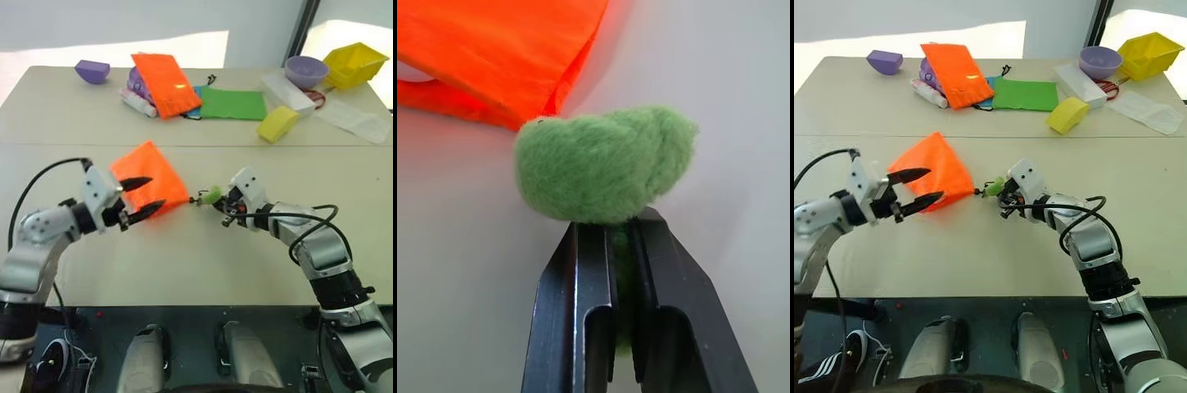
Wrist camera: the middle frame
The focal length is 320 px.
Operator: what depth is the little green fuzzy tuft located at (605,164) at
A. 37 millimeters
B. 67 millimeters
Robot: B.
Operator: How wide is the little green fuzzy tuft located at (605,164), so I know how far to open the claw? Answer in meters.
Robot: 0.024 meters
